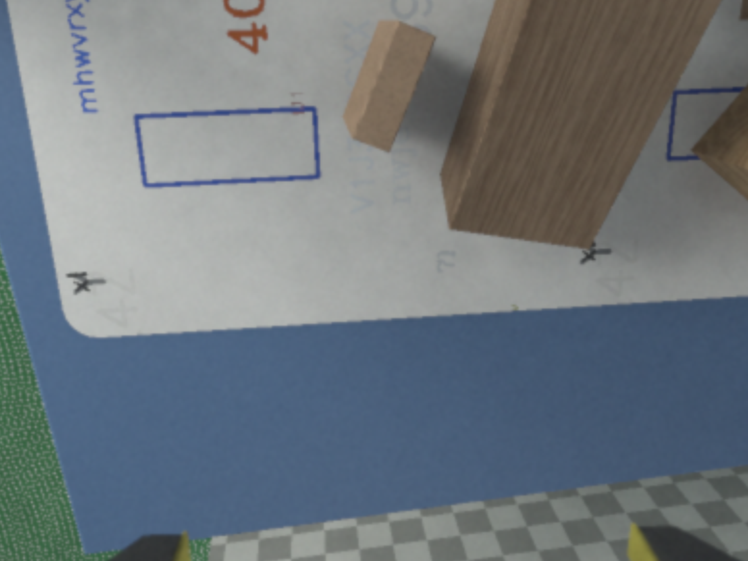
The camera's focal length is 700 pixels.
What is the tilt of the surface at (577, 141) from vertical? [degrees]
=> 67 deg
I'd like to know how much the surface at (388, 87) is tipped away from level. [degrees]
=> 0 deg
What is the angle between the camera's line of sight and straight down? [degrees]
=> 21 deg
